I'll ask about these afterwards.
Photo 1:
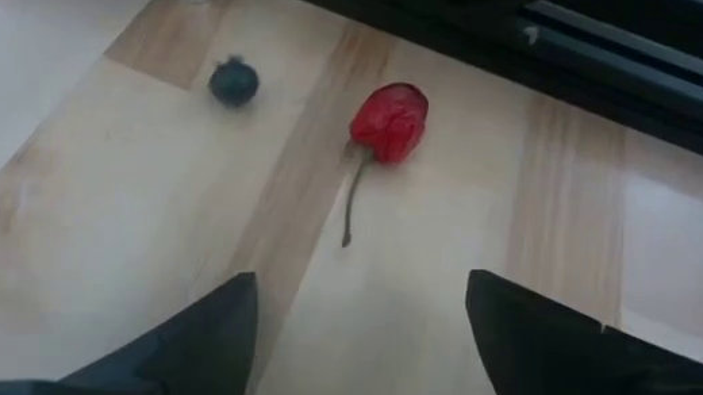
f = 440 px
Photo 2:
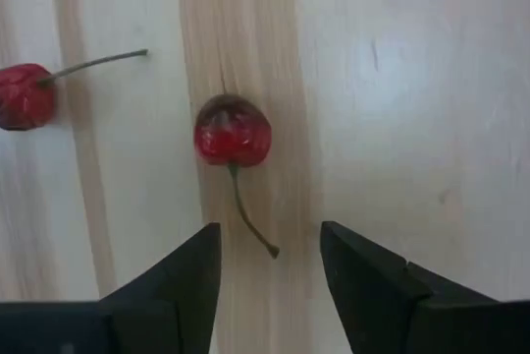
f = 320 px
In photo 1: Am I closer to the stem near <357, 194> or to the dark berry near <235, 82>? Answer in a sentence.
Relative to the fingertips, the closer of the stem near <357, 194> and the dark berry near <235, 82> is the stem.
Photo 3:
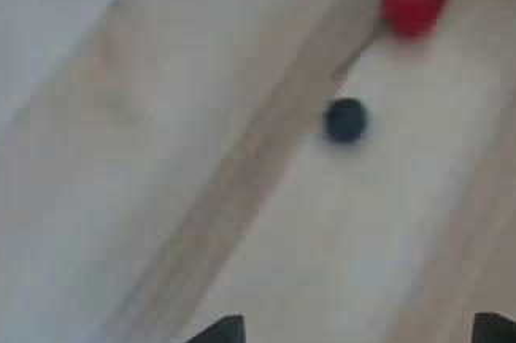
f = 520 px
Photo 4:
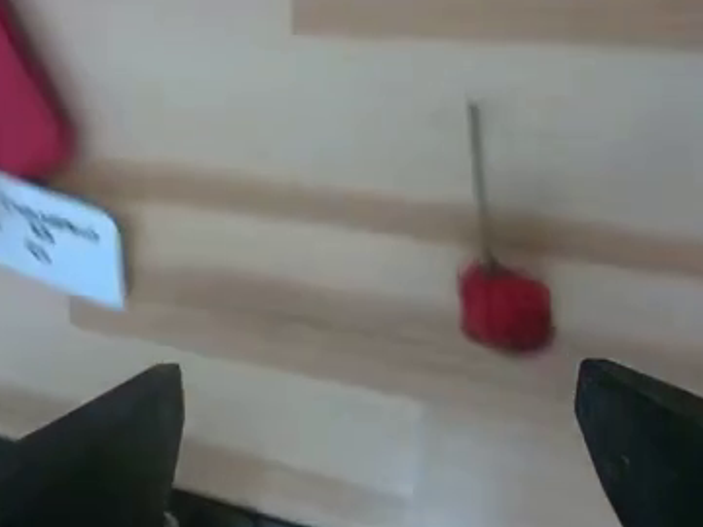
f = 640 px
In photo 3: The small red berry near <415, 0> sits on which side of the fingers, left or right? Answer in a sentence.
With respect to the fingers, the small red berry near <415, 0> is located on the right.
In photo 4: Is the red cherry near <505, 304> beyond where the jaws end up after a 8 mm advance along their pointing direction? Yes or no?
yes
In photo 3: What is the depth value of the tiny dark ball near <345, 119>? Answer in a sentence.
The distance between the lens and the tiny dark ball near <345, 119> is 173 mm.
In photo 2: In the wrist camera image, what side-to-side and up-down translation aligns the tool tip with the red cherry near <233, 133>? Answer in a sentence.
The horizontal and vertical correction to target the red cherry near <233, 133> is 13 mm to the left and 36 mm up.
